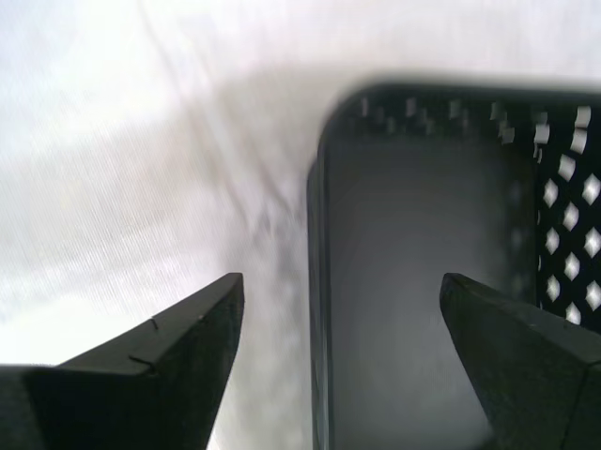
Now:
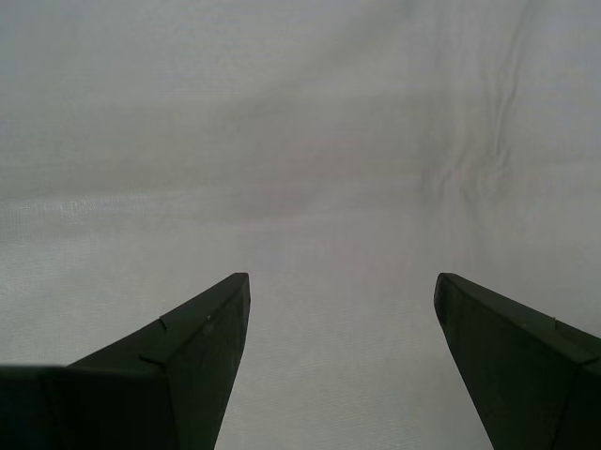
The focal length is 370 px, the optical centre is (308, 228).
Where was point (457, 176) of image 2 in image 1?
out of view
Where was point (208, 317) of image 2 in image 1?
on the gripper
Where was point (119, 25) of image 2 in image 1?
out of view
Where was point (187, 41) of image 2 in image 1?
out of view
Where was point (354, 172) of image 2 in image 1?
out of view
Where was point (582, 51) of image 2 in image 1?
out of view
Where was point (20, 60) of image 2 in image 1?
out of view
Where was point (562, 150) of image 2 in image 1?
out of view
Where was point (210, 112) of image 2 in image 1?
out of view
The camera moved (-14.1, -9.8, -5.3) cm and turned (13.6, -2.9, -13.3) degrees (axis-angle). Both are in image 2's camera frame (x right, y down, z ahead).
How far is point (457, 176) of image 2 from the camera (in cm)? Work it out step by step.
In image 1: out of view, so can't triangulate
Depth ≈ 25.2 cm
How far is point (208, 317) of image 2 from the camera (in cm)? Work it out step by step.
In image 1: it moves with the camera, so can't triangulate
Depth ≈ 7.4 cm
